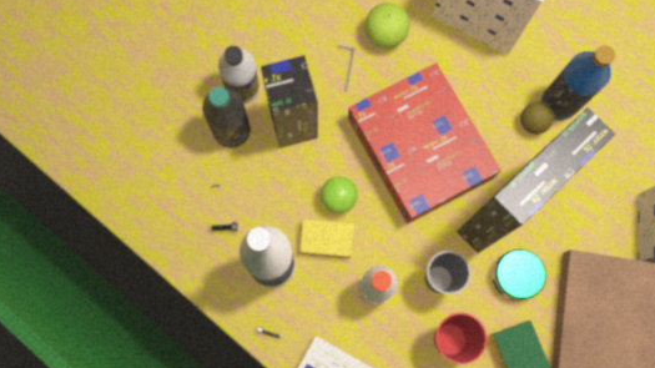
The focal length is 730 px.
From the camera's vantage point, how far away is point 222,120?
1.165m

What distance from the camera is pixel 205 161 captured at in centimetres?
128.6

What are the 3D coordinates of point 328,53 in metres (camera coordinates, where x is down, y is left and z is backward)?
(-0.239, -0.002, -1.336)

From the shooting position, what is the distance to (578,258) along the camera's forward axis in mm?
1212

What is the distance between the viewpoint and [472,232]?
119.0 cm

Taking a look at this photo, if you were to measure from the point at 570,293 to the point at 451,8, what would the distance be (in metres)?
0.531

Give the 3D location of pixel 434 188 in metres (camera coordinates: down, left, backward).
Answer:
(0.008, -0.179, -1.214)

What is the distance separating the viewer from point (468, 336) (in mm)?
1198

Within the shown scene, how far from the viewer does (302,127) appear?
121.4cm

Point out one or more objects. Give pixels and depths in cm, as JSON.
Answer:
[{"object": "bottle", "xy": [240, 72], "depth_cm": 119.8}, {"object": "cup", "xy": [447, 273], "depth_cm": 124.1}]

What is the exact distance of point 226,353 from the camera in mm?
1966

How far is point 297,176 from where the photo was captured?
128.1 cm
